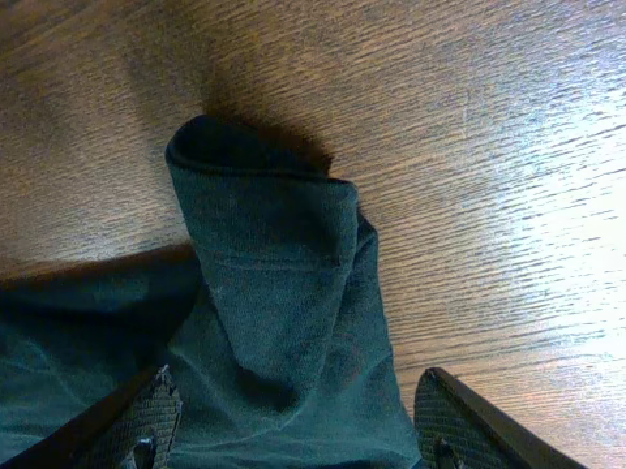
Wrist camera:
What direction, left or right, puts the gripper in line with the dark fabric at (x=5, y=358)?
Left
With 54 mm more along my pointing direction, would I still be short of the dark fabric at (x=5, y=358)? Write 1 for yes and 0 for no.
1
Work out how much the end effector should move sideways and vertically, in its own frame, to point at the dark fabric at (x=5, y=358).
Left 126 mm, down 53 mm
